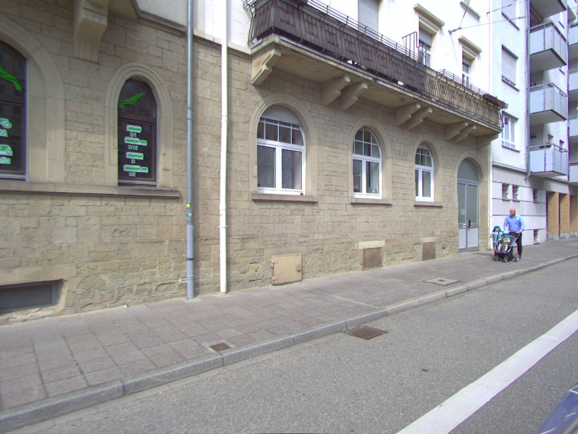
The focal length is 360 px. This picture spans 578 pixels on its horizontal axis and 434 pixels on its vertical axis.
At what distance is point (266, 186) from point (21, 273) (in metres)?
4.45

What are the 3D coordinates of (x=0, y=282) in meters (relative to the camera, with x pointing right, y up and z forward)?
(-3.72, -0.81, 4.67)

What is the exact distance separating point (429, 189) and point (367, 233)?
14.1 ft

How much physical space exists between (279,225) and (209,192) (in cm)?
172

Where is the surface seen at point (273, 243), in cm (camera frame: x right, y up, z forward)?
(-32, -54, 749)

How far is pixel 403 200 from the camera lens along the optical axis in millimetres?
10551

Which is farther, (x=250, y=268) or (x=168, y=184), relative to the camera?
(x=250, y=268)

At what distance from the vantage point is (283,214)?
302 inches

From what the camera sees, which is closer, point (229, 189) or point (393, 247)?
point (229, 189)

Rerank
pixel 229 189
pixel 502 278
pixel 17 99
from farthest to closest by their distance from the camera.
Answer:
pixel 502 278 > pixel 229 189 > pixel 17 99

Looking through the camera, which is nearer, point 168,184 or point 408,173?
point 168,184

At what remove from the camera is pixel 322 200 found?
8.43 m

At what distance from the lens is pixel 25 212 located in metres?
4.87

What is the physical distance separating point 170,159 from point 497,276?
26.0 ft

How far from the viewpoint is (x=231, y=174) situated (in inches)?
271

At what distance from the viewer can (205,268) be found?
6.48 meters

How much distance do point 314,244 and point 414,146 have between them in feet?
16.5

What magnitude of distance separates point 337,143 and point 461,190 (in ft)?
23.4

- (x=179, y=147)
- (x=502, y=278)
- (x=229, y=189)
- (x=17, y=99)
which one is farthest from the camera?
(x=502, y=278)

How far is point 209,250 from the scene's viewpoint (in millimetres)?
6548

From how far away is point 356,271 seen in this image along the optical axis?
9.07m

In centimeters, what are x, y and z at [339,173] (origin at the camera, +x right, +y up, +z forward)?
(124, 102, 881)

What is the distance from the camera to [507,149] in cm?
1574
